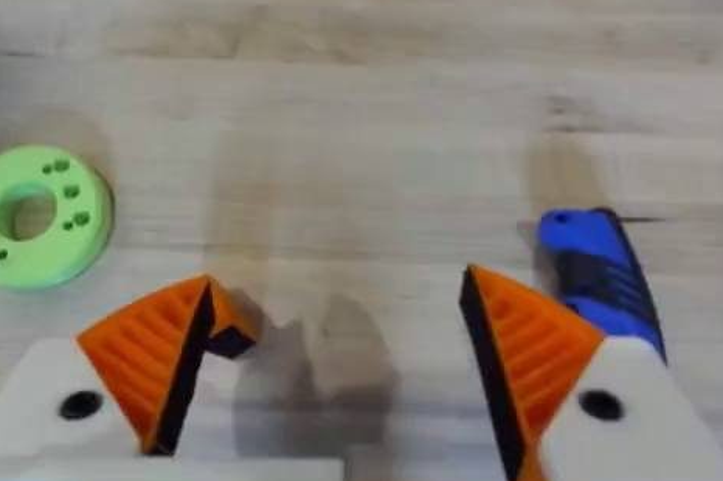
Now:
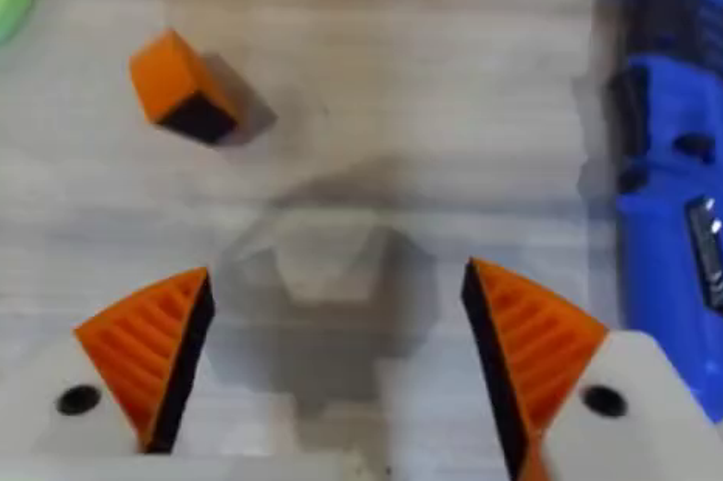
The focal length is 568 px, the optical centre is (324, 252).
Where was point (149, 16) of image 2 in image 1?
[190, 262]
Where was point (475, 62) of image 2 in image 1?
[444, 300]
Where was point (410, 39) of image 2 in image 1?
[392, 282]
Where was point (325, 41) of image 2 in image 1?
[325, 282]
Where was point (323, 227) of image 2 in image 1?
[322, 435]
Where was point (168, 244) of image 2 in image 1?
[187, 449]
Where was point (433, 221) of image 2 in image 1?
[417, 430]
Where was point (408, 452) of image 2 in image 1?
out of view
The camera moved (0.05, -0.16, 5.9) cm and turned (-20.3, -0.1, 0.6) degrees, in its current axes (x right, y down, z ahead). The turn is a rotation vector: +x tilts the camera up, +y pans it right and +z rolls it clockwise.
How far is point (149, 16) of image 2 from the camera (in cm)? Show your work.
Same point in image 1: (190, 262)
Lens distortion: small
Without the rotation = (190, 262) rotated by (20.3, 0.1, -0.6) degrees = (182, 55)
Shift in y = 55 − 16 = 39 px
Pixels from centre = 55 − 252 = -197 px
Depth = (focal length × move down − pixels from centre × move ahead) ÷ shift = (568 × (-0.16) − (-197) × 5.9) ÷ 39 = (-90.88 − (-1162.3)) ÷ 39 = 1071.42 ÷ 39 = 27.5 cm
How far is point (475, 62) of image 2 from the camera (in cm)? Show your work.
Same point in image 1: (444, 300)
Lens distortion: small
Without the rotation = (444, 300) rotated by (20.3, 0.1, -0.6) degrees = (449, 93)
Shift in y = 93 − 62 = 31 px
Pixels from centre = 93 − 252 = -159 px
Depth = (focal length × move down − pixels from centre × move ahead) ÷ shift = (568 × (-0.16) − (-159) × 5.9) ÷ 31 = (-90.88 − (-938.1)) ÷ 31 = 847.22 ÷ 31 = 27.3 cm
